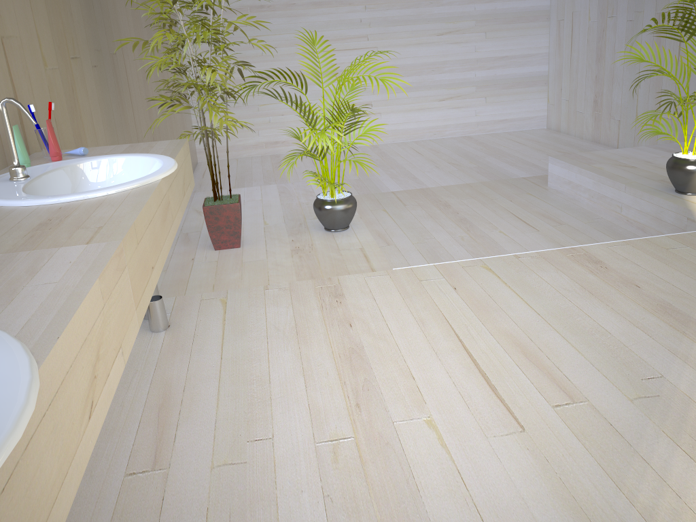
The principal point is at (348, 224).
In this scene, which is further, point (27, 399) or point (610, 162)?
point (610, 162)

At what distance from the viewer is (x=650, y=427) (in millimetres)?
1669

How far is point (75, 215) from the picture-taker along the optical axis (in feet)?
4.14

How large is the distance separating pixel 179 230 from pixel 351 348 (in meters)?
1.95

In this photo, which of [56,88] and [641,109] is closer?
[56,88]

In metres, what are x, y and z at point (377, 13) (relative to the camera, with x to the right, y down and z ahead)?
(0.36, -2.55, 7.25)

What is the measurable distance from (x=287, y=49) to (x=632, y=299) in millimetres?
5675

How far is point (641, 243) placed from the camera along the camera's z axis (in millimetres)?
3005

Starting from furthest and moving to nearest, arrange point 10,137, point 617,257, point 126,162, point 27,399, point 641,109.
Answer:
point 641,109
point 617,257
point 126,162
point 10,137
point 27,399

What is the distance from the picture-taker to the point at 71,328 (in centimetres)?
76

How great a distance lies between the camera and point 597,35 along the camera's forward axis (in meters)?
6.60

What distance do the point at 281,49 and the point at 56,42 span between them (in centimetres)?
490

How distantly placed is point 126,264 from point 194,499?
0.77 metres

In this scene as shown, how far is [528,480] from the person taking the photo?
4.95ft

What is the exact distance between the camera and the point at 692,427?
1.66 m

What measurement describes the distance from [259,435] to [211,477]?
199mm

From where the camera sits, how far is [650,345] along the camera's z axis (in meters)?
2.08

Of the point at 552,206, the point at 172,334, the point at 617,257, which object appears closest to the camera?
the point at 172,334

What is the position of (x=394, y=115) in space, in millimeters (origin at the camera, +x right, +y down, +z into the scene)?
(592, -1385, 7646)

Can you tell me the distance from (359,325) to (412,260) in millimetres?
1417

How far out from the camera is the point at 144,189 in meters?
1.44

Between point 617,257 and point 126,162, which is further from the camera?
point 617,257

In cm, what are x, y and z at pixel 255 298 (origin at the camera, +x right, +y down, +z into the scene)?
(-42, 33, 269)
